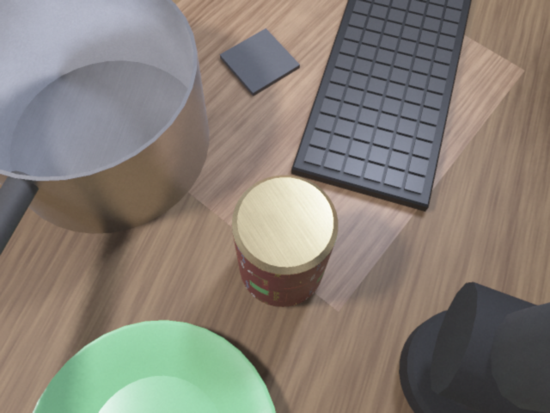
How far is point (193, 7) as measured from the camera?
0.568m

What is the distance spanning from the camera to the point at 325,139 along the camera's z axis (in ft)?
1.585

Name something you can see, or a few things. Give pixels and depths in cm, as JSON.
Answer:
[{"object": "can", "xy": [284, 238], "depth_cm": 34.5}]

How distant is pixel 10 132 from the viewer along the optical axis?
19.40 inches

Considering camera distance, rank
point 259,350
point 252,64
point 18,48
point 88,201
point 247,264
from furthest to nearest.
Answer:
point 252,64, point 18,48, point 259,350, point 88,201, point 247,264

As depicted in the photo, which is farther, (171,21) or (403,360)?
(171,21)

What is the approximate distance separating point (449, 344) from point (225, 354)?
0.173m

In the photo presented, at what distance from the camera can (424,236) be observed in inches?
18.28

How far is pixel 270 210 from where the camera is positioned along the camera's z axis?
35.3 cm

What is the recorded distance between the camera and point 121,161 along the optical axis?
361 millimetres

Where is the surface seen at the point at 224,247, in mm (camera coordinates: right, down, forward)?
(-45, 37, 458)

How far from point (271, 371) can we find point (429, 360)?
124 millimetres

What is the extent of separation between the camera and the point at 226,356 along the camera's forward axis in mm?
403

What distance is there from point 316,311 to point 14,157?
1.050 ft

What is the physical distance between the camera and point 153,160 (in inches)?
15.21

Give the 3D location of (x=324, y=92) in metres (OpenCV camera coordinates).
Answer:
(0.049, -0.113, 0.508)

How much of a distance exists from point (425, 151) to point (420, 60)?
106 millimetres

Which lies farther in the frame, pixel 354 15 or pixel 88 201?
pixel 354 15
